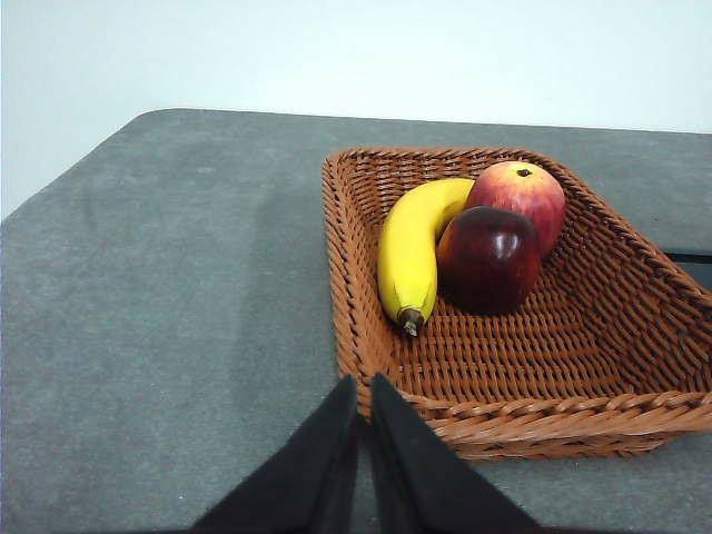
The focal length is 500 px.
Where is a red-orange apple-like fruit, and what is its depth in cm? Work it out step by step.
Location: (517, 193)
Edges: (483, 172), (561, 227)
Size in the image = √((561 - 483)² + (227 - 172)²) = 95 px
Actual size ≈ 6.5 cm
Distance = focal length · actual size / size in the image = 500 · 6.5 / 95 = 34.2 cm
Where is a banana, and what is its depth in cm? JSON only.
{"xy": [414, 250], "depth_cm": 30.8}
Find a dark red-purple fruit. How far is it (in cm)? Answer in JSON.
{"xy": [488, 259], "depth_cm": 29.6}
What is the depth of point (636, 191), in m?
0.529
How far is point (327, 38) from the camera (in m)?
0.641
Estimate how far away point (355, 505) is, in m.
0.220
